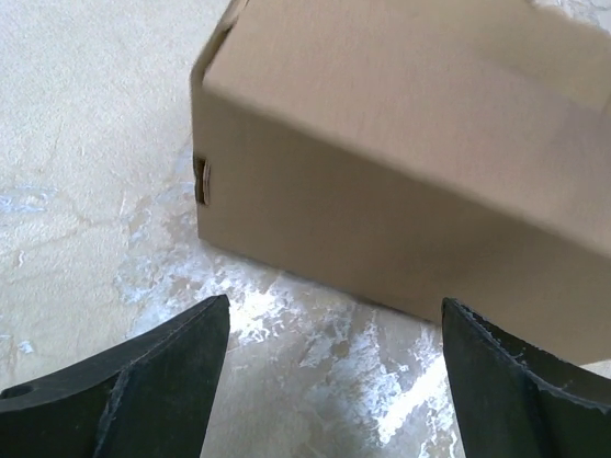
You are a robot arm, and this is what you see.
The box at (376, 162) lies roughly 6 centimetres from the fingertips.
